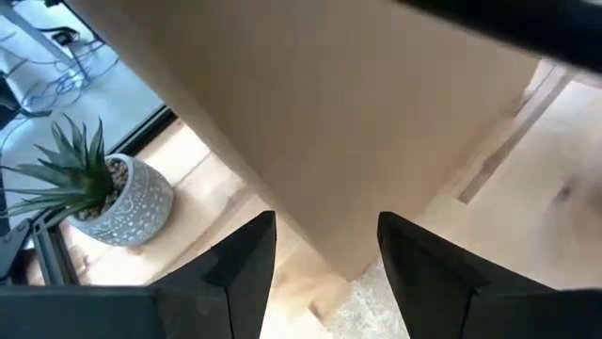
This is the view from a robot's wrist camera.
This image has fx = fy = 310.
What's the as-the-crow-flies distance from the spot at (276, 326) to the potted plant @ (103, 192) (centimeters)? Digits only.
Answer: 20.8
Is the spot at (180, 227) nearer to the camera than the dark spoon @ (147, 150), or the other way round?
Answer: dark spoon not visible
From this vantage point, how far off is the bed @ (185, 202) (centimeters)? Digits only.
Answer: no bed in view
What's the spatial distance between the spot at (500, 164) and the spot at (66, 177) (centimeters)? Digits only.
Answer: 39.9
